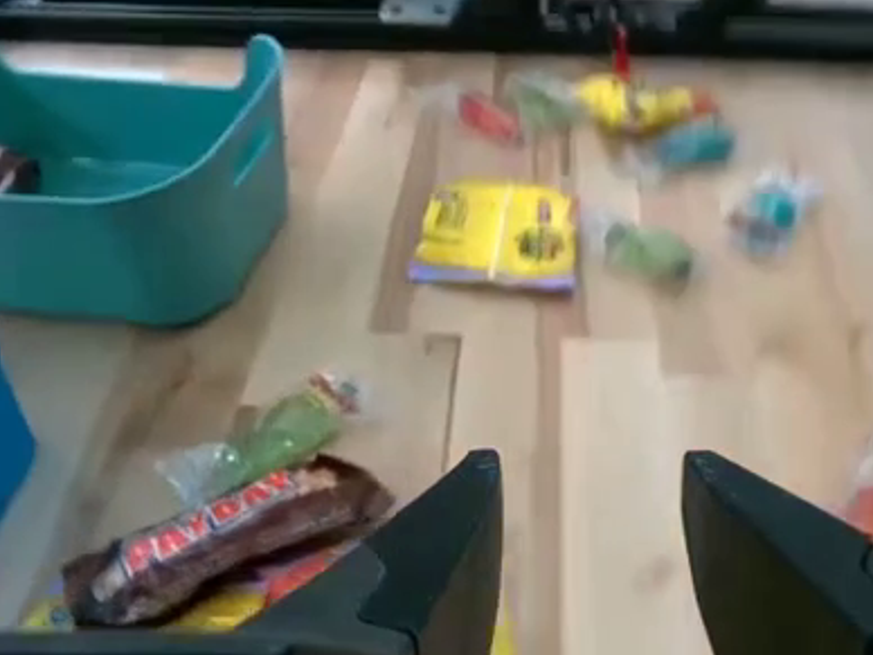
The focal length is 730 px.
Measured only along the gripper's pointing direction, how far away from the fingertips is the brown bar? Answer: 0.097 metres along the approach axis.
From the wrist camera, does the brown bar show up left or right of the gripper? Answer: Going by the photo, left.
